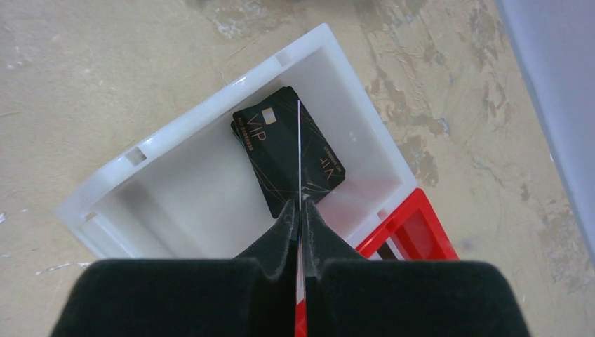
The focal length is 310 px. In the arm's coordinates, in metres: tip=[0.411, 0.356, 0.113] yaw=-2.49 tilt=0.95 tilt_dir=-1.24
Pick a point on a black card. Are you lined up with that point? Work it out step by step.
Black card: at (265, 123)
Spot straight below the gripper: (251, 191)
Gap right in the image ≈ 0.007 m
Gap up in the image ≈ 0.052 m
Image right, in the arm's axes = (cos(yaw), sin(yaw)) = (cos(-2.49), sin(-2.49)) = (-0.795, -0.606)
Image up, in the arm's axes = (-sin(yaw), cos(yaw)) = (0.606, -0.795)
Move = gap right × image right + gap up × image up = 0.007 × (-0.795, -0.606) + 0.052 × (0.606, -0.795) = (0.026, -0.046) m
Goal = tip + move = (0.411, 0.356) + (0.026, -0.046) = (0.437, 0.310) m
Distance to move = √(0.026² + (-0.046)²) = 0.053 m
Lined up (within 0.02 m)? 0.053 ≥ 0.02, so no
